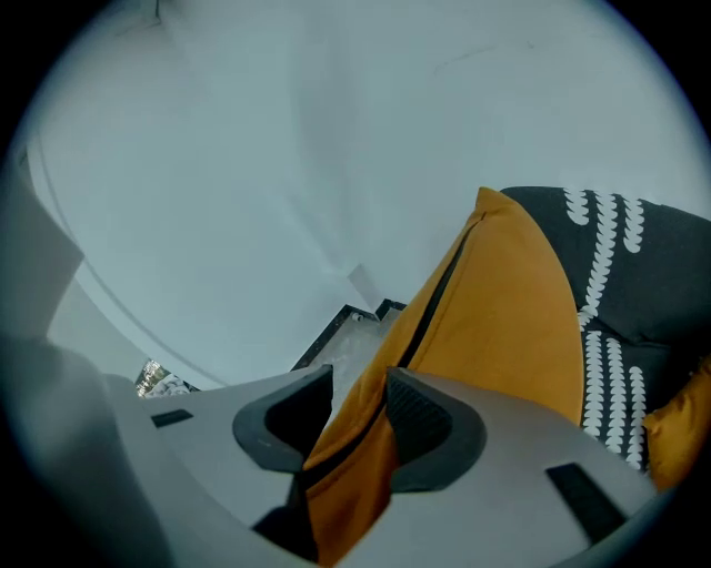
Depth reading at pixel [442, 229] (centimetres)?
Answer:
43.7 cm
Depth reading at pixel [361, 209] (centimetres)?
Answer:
55.6 cm
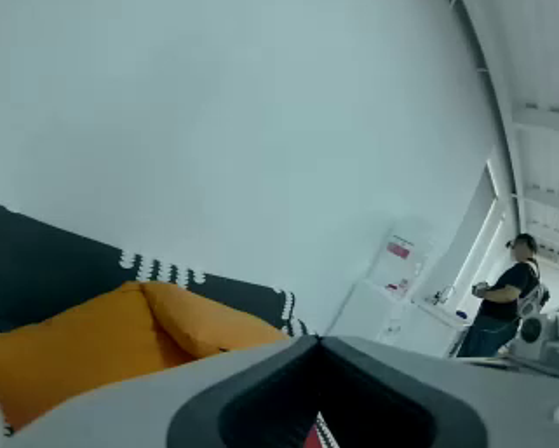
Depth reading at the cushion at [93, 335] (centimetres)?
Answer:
57.4 cm
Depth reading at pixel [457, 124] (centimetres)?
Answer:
168.2 cm
